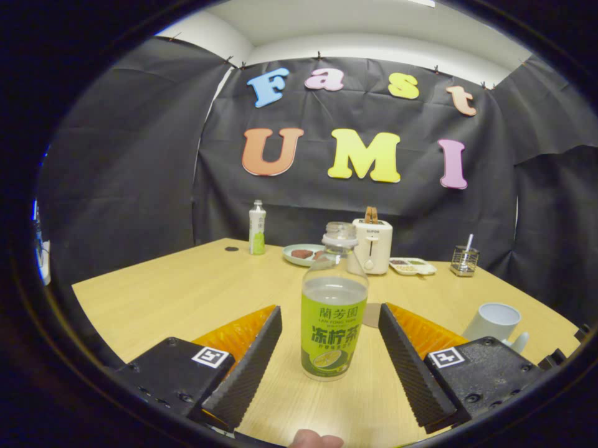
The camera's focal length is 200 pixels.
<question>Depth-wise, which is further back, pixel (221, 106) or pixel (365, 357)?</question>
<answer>pixel (221, 106)</answer>
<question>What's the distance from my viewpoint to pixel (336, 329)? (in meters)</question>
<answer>0.144 m</answer>
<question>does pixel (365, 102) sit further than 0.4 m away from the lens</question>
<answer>yes</answer>
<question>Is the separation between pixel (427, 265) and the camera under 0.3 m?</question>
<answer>no</answer>
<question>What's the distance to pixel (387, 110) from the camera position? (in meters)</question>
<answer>0.807 m</answer>
